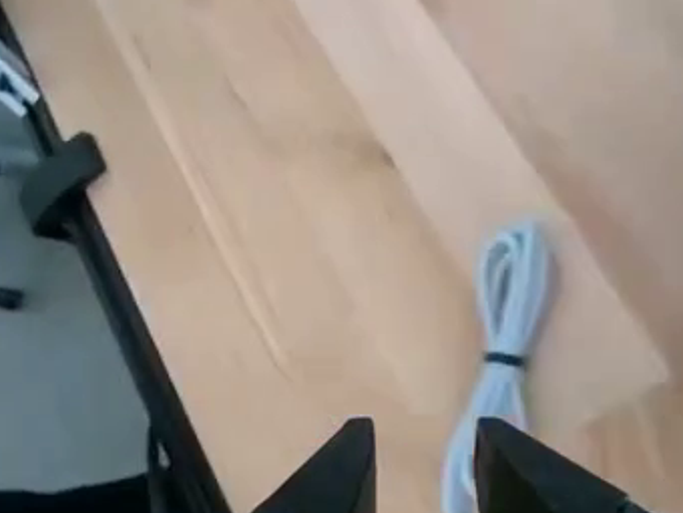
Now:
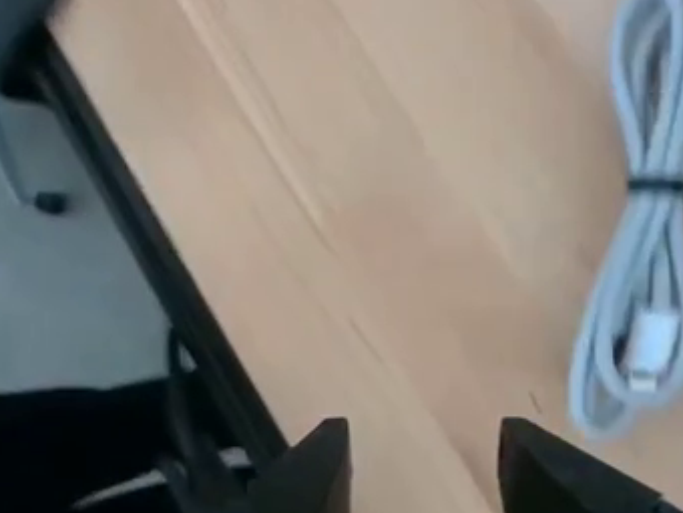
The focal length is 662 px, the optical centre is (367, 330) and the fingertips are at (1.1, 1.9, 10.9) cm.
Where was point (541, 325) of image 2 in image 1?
[427, 445]
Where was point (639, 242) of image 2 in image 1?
[491, 395]
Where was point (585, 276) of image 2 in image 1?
[456, 415]
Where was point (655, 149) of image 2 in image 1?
[503, 335]
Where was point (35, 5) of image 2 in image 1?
[80, 177]
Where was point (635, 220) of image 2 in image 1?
[489, 380]
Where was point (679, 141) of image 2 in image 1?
[517, 331]
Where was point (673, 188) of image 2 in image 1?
[513, 362]
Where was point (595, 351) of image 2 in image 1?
[459, 464]
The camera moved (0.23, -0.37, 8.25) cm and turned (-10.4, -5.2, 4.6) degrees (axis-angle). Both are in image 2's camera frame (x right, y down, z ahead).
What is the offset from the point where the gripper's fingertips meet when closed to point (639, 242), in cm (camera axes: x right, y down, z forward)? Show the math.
In image 1: (491, 395)
Lens distortion: small
With the camera's turn undone = (491, 395) rotated by (10.4, 5.2, -4.6) degrees = (555, 262)
Parallax in x = 555 - 639 = -84 px
Pixels from centre = 555 - 367 = 188 px
Depth = (focal length * move right - pixels from centre * move ahead) / parallax = (662 * 0.23 - 188 * 8.25) / (-84) = (152.26 - 1551) / (-84) = -1398.74 / (-84) = 16.7 cm
Right of the camera = (x - centre x) * depth / focal length = (639 - 367) * 16.7 / 662 = 6.9 cm
Down from the camera = (y - centre y) * depth / focal length = (242 - 330) * 16.7 / 662 = -2.2 cm
From the fingertips = (right, down, depth) - fingertips = (6.9, -2.2, 16.7) - (1.1, 1.9, 10.9) = (5.8, -4.1, 5.8) cm
Between the fingers? no
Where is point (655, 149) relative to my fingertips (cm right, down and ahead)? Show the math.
In image 1: (503, 335)
Lens distortion: small
With the camera's turn undone = (503, 335) rotated by (10.4, 5.2, -4.6) degrees = (565, 198)
Parallax in x = 565 - 655 = -90 px
Pixels from centre = 565 - 367 = 198 px
Depth = (focal length * move right - pixels from centre * move ahead) / parallax = (662 * 0.23 - 198 * 8.25) / (-90) = (152.26 - 1633.5) / (-90) = -1481.24 / (-90) = 16.5 cm
Right of the camera = (x - centre x) * depth / focal length = (655 - 367) * 16.5 / 662 = 7.2 cm
Down from the camera = (y - centre y) * depth / focal length = (149 - 330) * 16.5 / 662 = -4.5 cm
From the fingertips = (right, down, depth) - fingertips = (7.2, -4.5, 16.5) - (1.1, 1.9, 10.9) = (6.1, -6.4, 5.6) cm
Between the fingers? no
